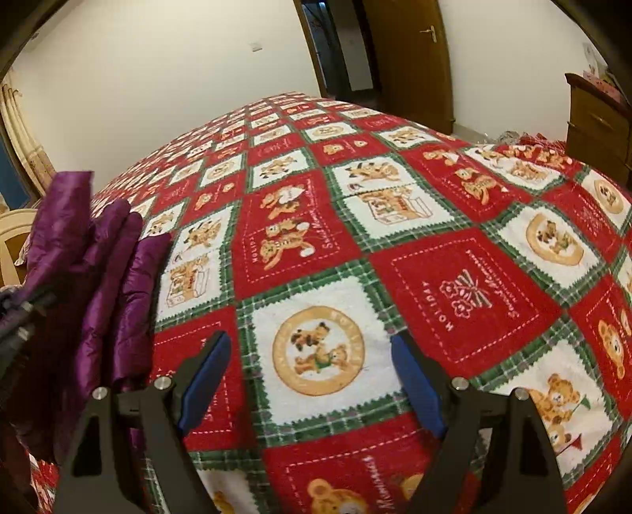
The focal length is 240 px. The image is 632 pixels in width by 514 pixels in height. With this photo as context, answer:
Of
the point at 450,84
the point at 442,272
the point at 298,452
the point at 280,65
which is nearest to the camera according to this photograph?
the point at 298,452

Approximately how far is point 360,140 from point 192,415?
35.6cm

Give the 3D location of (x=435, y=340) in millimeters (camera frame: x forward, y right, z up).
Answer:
(113, 67, -37)

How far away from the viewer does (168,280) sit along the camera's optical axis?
0.208 metres

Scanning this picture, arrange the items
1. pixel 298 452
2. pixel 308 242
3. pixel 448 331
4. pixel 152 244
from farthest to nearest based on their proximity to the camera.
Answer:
1. pixel 152 244
2. pixel 308 242
3. pixel 448 331
4. pixel 298 452

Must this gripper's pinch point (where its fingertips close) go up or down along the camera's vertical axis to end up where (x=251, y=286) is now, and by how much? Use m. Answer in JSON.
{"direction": "up", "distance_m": 0.025}

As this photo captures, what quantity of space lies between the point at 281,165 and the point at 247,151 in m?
0.144

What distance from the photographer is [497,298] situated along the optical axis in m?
0.115

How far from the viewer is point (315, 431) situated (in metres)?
0.099

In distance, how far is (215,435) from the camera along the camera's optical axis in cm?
10.6

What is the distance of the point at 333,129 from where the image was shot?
0.370 metres

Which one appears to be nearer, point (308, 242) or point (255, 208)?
point (308, 242)

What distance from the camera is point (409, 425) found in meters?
0.090

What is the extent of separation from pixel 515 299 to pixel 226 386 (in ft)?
0.606

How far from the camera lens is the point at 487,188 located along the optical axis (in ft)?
0.568

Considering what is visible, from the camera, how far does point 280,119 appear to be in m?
0.527

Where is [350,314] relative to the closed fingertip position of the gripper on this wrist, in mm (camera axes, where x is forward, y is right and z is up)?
(8, 23, 11)

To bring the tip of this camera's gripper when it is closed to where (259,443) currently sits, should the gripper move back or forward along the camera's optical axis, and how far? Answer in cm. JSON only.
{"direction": "back", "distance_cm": 3.0}

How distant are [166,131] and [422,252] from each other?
2.323 meters

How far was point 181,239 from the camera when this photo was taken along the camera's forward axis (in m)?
0.253

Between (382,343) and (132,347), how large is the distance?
0.577 feet

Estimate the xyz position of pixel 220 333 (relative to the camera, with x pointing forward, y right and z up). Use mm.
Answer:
(103, -40, -29)

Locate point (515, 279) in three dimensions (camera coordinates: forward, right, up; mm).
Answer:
(117, 137, -6)

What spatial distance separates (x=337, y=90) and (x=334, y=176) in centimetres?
383.0

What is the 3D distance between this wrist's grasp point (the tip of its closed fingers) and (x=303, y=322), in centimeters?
1.5

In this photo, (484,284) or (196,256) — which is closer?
(484,284)
